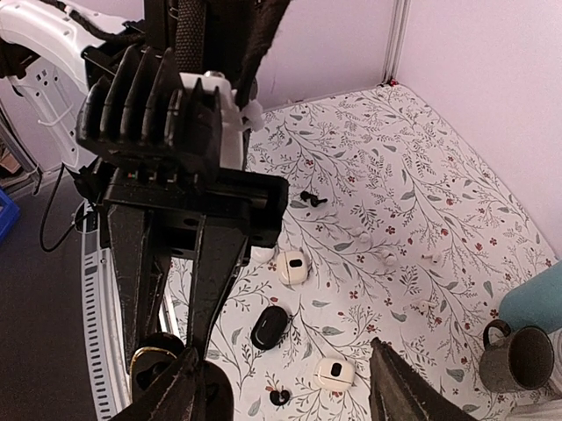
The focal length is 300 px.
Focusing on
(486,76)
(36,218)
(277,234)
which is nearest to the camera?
(277,234)

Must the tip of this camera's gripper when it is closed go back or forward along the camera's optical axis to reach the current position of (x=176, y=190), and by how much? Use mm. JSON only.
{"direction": "forward", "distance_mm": 37}

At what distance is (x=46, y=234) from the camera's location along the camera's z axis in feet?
1.671

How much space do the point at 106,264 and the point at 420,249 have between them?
547 millimetres

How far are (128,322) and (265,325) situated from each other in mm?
299

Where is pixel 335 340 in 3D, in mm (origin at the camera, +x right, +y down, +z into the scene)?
(76, 186, 390)

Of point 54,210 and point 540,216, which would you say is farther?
point 54,210

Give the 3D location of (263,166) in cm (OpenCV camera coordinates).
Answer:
(-3.6, -8.4, 58.8)

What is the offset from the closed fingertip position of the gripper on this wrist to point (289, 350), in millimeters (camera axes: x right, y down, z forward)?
(9, 145, 292)

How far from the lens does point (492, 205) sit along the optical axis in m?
0.510

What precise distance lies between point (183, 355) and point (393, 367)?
65 mm

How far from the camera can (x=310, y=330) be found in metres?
0.401

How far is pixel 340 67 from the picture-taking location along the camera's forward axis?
74.4cm

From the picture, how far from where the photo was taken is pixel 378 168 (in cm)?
57.4

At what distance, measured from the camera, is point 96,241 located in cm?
49.7

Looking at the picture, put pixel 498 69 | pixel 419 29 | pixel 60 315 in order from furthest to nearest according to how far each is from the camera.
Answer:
pixel 419 29, pixel 498 69, pixel 60 315

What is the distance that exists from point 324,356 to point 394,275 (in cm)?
16.7

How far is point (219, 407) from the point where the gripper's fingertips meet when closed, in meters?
0.032

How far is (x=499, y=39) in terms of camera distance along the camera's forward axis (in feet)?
1.391

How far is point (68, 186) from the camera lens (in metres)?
0.586

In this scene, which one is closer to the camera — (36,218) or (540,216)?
(540,216)

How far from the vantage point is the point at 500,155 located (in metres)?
0.535

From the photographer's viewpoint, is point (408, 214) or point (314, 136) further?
point (314, 136)

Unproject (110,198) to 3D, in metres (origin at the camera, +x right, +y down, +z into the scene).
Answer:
(-0.078, -0.005, 0.121)

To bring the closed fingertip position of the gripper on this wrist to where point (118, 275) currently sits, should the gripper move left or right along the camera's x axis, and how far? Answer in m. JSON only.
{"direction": "left", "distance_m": 0.072}

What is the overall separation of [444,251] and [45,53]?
24.16 inches

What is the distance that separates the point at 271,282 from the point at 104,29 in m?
0.394
